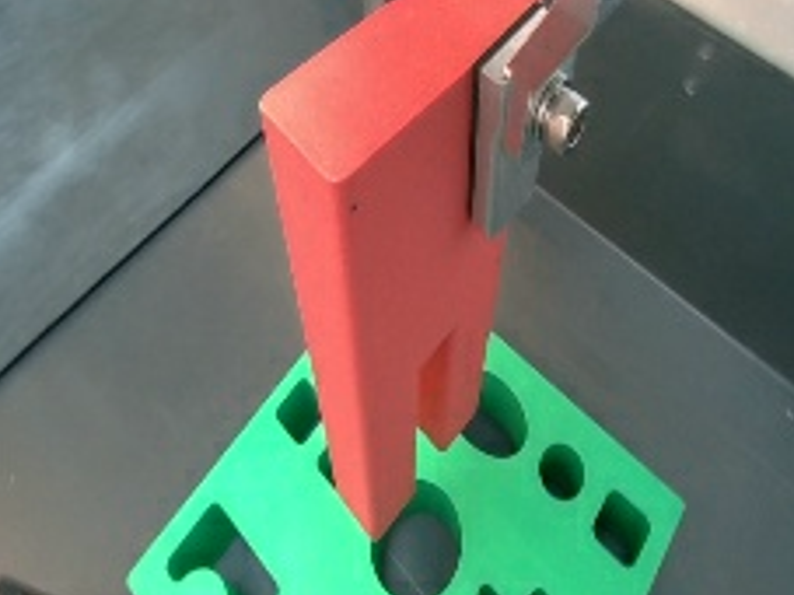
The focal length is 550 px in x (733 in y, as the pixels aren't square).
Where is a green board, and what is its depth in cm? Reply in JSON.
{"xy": [564, 530], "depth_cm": 31.0}
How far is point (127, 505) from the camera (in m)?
0.38
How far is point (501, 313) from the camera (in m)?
0.43
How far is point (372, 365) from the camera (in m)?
0.14
